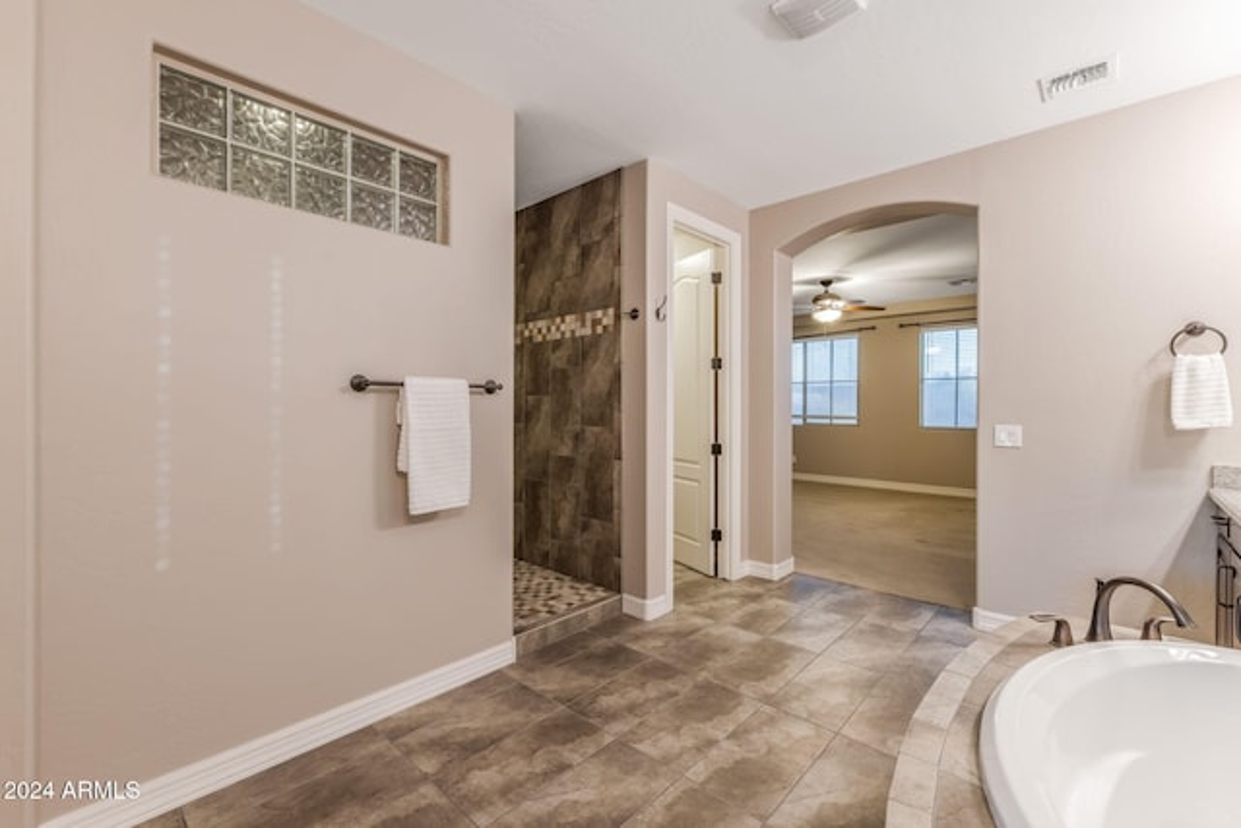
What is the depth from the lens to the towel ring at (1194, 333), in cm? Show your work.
Edge pixels: (1168, 343), (1228, 341)
Real size across the view ≈ 26.7 cm
Size in pixels = √((1228 - 1168)² + (343 - 341)²) = 60 px
Focal length ≈ 530 px
Distance = focal length · real size / size in pixels = 530 · 26.7 / 60 = 235.8 cm
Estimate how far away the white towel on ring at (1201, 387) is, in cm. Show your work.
Edge pixels: (1202, 353), (1202, 429)
Real size across the view ≈ 32.8 cm
Size in pixels = 429 - 353 = 76 px
Distance = focal length · real size / size in pixels = 530 · 32.8 / 76 = 228.7 cm
